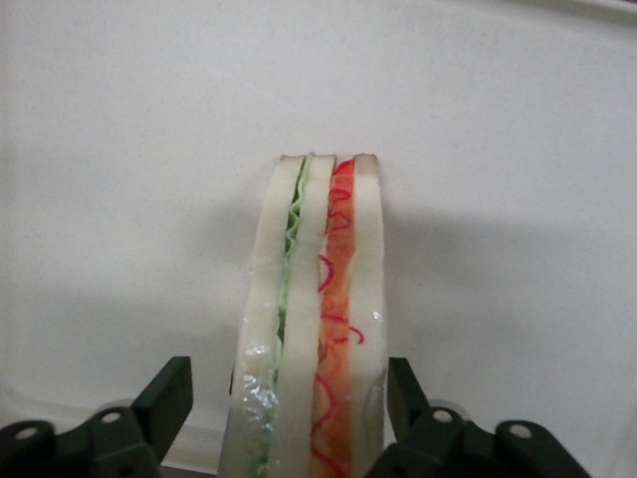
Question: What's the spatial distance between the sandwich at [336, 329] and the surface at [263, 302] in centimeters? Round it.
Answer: around 3 centimeters

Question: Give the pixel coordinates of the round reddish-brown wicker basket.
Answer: can't see any round reddish-brown wicker basket

